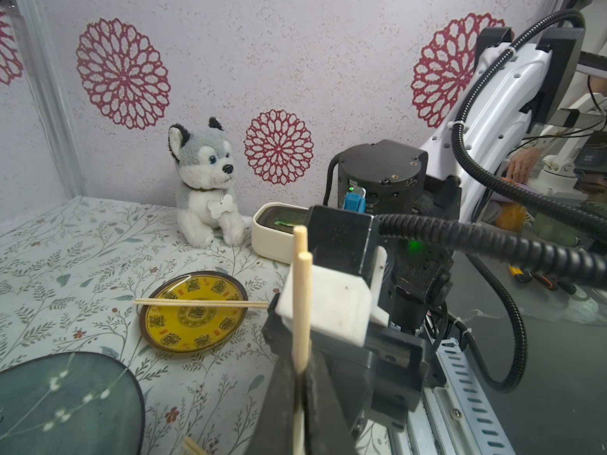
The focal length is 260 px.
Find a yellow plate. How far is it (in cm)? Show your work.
Pixel: (177, 328)
Edge pixels: (141, 311), (245, 311)
Span in pixels = 245 − 141 = 104 px
True span ≈ 15.0 cm
Depth = focal length × true span / span in pixels = 260 × 15.0 / 104 = 37.5 cm
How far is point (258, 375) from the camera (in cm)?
33.4
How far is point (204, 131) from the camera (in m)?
0.48
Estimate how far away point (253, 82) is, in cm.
58.4
